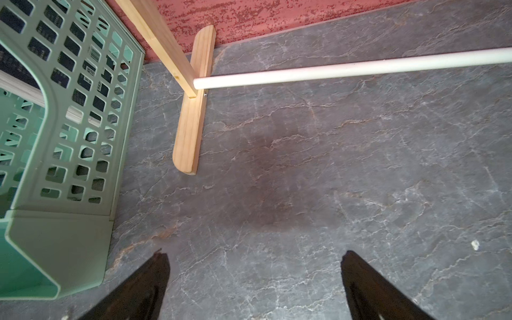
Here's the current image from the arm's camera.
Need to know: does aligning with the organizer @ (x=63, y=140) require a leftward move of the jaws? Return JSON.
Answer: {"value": true}
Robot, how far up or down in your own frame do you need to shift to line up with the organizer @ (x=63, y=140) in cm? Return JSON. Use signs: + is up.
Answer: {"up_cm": 2.2}
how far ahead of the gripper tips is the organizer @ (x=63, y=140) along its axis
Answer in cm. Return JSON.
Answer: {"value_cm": 10.5}
